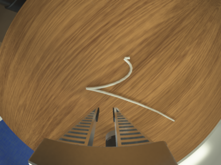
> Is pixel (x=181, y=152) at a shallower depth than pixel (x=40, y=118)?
Nope.
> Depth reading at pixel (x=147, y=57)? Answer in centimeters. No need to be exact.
14
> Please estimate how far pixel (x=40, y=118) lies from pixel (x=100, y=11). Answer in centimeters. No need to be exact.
25
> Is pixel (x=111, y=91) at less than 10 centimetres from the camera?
Nope.
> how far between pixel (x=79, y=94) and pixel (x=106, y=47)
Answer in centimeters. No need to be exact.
9
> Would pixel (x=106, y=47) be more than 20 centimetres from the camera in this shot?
Nope.
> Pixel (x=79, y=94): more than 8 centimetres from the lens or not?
Yep.
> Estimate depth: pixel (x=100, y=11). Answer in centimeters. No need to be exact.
12
